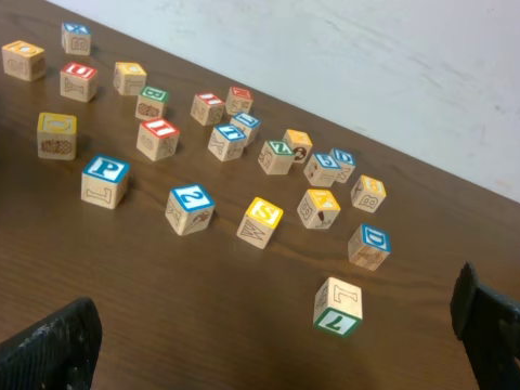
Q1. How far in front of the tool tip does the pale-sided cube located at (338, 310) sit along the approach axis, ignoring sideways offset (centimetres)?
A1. Approximately 14 centimetres.

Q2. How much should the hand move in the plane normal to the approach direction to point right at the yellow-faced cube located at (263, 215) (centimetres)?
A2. Left: 1 centimetre and down: 8 centimetres.

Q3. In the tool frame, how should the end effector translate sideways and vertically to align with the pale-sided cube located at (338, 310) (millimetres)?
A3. It's 53 millimetres right and 122 millimetres down in the gripper's frame.

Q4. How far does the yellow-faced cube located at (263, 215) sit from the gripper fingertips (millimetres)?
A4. Approximately 225 millimetres.

